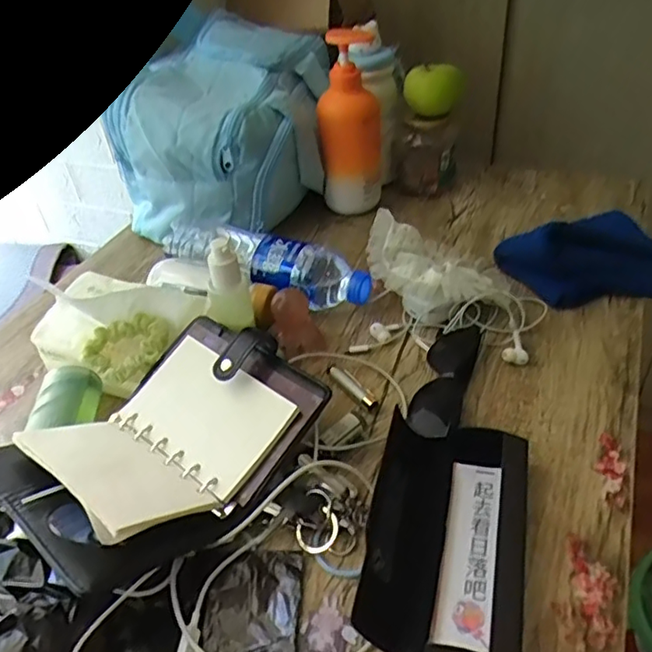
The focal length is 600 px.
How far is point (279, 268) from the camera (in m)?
0.589
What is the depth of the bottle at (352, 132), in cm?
69.6
